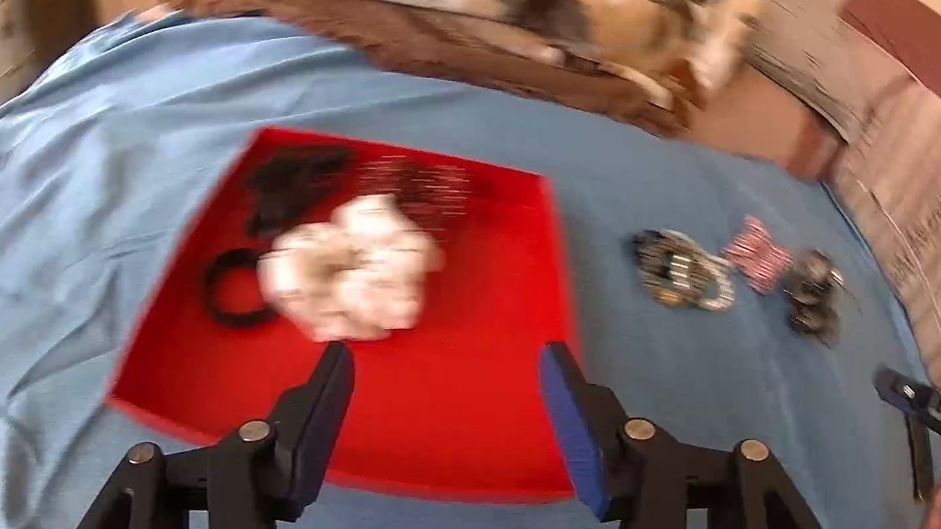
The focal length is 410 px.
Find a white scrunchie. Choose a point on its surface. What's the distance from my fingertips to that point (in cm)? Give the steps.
Where the fingertips would meet: at (448, 349), depth ~ 13.1 cm
White scrunchie: at (350, 276), depth ~ 22.1 cm
Forward = object depth - fingertip depth = 22.1 - 13.1 = 9.0 cm
Right of the fingertips ~ -5.4 cm
Down from the fingertips ~ -1.6 cm
Straight-line distance = sqrt(forward**2 + right**2 + down**2) = sqrt(9.0**2 + (-5.4)**2 + (-1.6)**2) = 10.6 cm
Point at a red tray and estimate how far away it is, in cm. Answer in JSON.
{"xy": [445, 414], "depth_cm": 20.4}
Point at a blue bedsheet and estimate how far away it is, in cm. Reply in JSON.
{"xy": [128, 184], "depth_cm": 26.1}
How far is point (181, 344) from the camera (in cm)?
19.0
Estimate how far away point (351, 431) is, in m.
0.188
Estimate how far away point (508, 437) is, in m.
0.201
